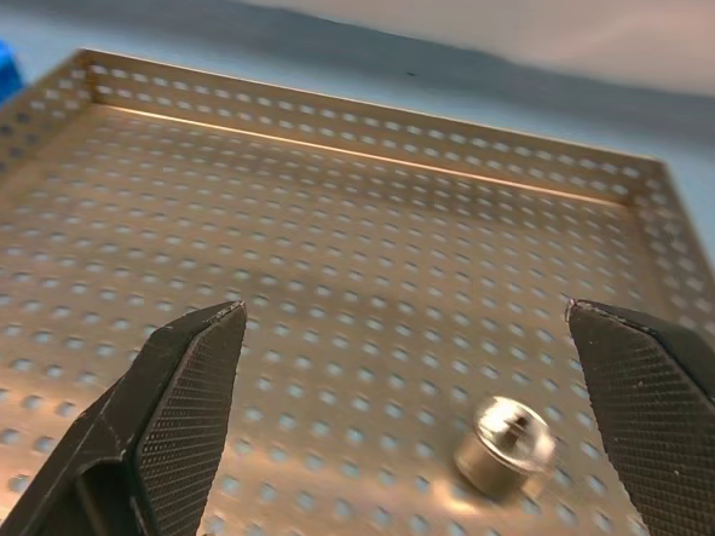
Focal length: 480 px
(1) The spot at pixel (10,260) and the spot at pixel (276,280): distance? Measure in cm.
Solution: 14.5
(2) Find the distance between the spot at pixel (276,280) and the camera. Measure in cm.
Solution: 27.1
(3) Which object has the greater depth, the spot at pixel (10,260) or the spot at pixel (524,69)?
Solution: spot at pixel (524,69)
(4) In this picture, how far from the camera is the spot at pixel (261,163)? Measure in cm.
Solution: 33.8
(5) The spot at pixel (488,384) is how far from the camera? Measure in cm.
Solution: 24.3
